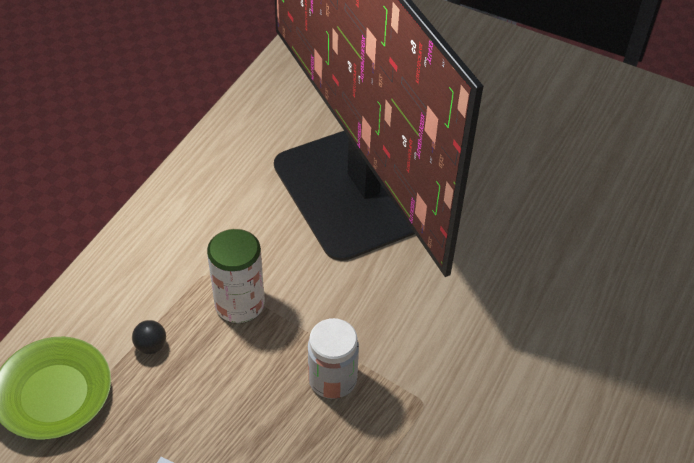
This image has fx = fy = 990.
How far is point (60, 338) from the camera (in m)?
1.255
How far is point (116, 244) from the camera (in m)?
1.377
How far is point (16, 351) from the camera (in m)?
1.241
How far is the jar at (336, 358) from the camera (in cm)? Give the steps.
True span ~ 5.9 cm
Endpoints: (308, 358), (358, 358)
Span in pixels = 358 - 308 = 50 px
Depth = focal length * true span / span in pixels = 990 * 5.9 / 50 = 116.8 cm
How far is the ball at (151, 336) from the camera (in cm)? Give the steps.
True span ~ 4.2 cm
Endpoints: (131, 336), (165, 336)
Span in pixels = 165 - 131 = 34 px
Depth = focal length * true span / span in pixels = 990 * 4.2 / 34 = 122.3 cm
